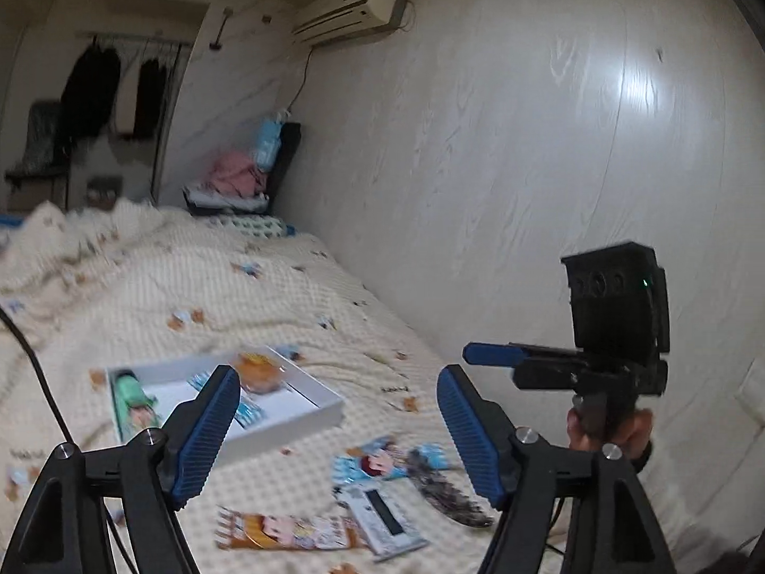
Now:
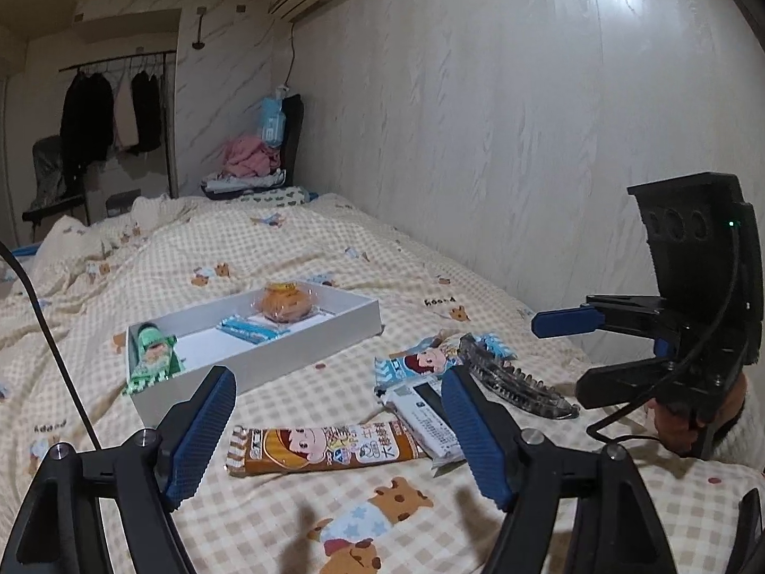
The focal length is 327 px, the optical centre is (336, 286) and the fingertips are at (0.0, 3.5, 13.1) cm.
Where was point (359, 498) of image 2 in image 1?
out of view
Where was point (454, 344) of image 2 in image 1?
[402, 452]
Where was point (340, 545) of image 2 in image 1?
out of view
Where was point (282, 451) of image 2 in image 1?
[259, 533]
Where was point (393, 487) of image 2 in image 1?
[342, 570]
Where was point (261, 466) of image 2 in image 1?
[243, 544]
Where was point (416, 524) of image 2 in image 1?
out of view
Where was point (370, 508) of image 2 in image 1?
out of view
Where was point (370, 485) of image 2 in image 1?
[325, 566]
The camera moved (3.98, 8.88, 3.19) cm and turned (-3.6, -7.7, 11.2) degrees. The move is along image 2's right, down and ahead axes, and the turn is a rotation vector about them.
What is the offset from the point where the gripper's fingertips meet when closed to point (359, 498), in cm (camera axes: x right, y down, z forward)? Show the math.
Match in image 1: out of view, so can't triangulate
Depth by eye ≈ 15.7 cm
Right of the camera ≈ 1.3 cm
Down from the camera ≈ 12.1 cm
Offset = (right, down, depth) − fingertips = (1.3, 12.1, 15.7) − (0.0, 3.5, 13.1) = (1.3, 8.6, 2.6) cm
Between the fingers? no
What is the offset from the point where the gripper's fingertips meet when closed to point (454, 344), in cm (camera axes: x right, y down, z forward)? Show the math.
Match in image 1: (402, 452)
Lens distortion: too large to triangulate
Depth by eye ≈ 30.0 cm
Right of the camera ≈ 11.5 cm
Down from the camera ≈ 5.6 cm
Offset = (right, down, depth) − fingertips = (11.5, 5.6, 30.0) − (0.0, 3.5, 13.1) = (11.5, 2.1, 16.9) cm
Between the fingers? no
